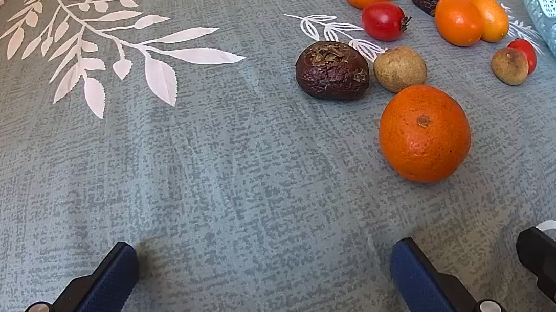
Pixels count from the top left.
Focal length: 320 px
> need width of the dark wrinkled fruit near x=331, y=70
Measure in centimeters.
3.7 centimeters.
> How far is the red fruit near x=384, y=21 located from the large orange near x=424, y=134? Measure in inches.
4.1 inches.
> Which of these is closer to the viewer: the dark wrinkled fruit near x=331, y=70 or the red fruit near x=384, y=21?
The dark wrinkled fruit.
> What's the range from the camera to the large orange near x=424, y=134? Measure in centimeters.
10.5 centimeters.
